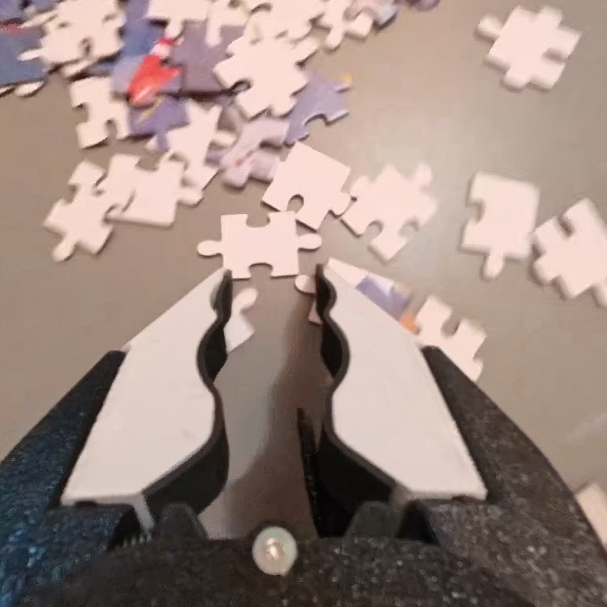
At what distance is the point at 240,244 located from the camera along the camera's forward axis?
0.158 m

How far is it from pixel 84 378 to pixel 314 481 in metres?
0.098

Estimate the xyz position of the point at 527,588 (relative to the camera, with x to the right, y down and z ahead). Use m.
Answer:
(0.030, 0.038, 0.053)

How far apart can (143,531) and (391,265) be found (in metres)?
0.129

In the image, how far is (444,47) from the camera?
177 mm

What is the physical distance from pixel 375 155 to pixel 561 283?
9.4 cm

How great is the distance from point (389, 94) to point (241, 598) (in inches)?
7.33

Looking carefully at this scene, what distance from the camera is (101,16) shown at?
169mm

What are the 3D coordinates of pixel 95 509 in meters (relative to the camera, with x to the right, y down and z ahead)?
(-0.033, 0.033, 0.058)

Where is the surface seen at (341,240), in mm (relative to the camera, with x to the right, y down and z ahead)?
(15, -26, 161)

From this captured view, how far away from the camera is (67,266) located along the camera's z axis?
153 millimetres

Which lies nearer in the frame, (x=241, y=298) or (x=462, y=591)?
(x=462, y=591)

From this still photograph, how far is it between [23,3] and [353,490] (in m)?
0.245

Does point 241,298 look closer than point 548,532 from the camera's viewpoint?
No

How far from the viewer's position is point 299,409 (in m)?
0.149

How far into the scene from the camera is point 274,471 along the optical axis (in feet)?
0.477

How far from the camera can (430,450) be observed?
0.070 meters

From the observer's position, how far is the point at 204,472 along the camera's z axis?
0.069 meters

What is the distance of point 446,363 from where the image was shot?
9.1 cm

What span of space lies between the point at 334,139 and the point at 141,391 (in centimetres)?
13.6
